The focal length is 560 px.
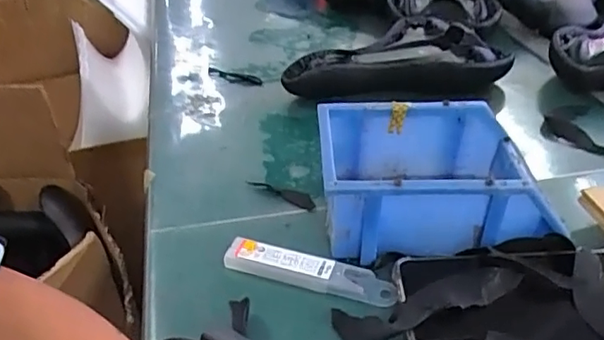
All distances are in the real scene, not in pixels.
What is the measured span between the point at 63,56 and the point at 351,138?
781 mm

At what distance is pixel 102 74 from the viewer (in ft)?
3.46

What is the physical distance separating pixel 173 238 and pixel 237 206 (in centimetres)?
6.4

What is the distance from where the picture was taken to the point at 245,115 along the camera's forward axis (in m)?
0.61

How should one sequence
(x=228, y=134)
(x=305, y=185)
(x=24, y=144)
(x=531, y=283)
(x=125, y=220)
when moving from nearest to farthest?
(x=531, y=283) → (x=305, y=185) → (x=228, y=134) → (x=24, y=144) → (x=125, y=220)

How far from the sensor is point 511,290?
38.8 cm

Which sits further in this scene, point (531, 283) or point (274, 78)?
point (274, 78)

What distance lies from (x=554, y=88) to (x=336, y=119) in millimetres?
362

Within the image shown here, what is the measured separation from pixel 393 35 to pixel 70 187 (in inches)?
20.15

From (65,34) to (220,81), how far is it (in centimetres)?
52.2

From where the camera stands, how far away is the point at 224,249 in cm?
44.5

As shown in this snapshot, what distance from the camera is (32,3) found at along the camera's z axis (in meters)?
1.07

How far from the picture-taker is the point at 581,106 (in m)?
0.64

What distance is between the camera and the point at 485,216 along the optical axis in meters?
0.41

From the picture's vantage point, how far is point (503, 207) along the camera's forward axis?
0.40 meters

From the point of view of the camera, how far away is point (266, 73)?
0.71 m

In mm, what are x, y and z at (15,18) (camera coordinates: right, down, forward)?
(-535, -282, 1051)

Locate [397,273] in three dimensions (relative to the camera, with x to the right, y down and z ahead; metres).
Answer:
(0.069, 0.075, 0.406)

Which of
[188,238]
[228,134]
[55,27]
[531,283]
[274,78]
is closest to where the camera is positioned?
[531,283]

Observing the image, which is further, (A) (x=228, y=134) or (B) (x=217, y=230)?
(A) (x=228, y=134)

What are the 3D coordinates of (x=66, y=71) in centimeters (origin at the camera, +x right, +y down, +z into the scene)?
(-44.7, -18.7, 107.0)

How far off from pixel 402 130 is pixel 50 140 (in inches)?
22.04

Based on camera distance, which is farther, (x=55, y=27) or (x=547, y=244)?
(x=55, y=27)
